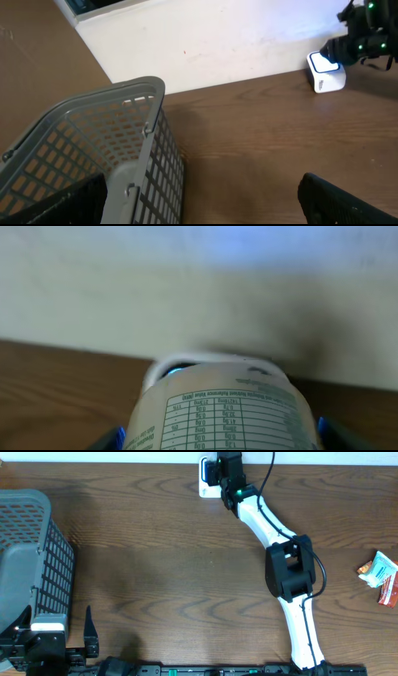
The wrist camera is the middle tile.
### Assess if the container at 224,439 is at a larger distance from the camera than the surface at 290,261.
no

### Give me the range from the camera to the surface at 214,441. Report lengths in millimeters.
The camera is 64 mm from the surface at 214,441.

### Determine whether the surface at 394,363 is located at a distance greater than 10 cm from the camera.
yes

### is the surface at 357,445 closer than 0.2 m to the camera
yes

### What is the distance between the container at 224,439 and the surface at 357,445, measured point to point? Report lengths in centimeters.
~3.9 cm

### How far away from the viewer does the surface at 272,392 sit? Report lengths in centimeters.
It's about 7.9 cm away.

